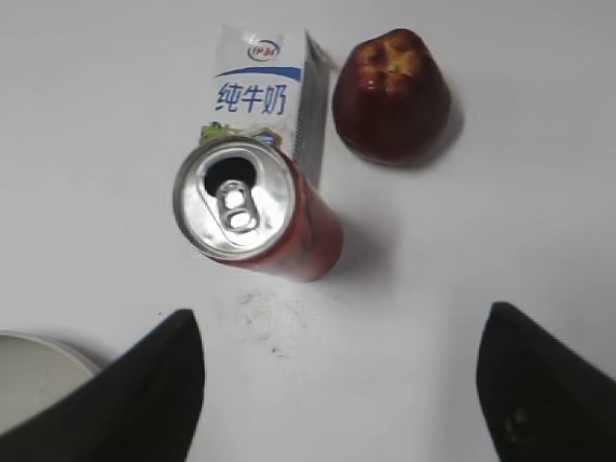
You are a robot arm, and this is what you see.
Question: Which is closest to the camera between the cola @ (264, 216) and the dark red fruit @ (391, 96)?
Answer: The cola.

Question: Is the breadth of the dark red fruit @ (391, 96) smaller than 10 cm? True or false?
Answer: True.

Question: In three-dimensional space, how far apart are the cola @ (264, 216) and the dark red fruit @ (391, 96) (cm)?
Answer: 11.2 cm.

